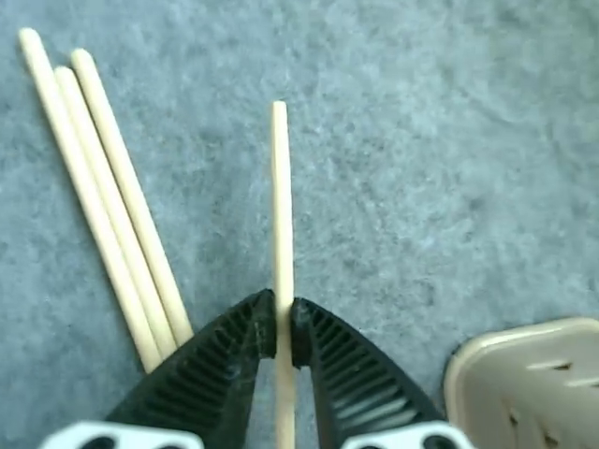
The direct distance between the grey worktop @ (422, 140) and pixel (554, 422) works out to 9.3 cm.
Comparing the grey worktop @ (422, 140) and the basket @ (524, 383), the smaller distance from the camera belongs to the basket.
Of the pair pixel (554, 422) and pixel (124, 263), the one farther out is pixel (124, 263).
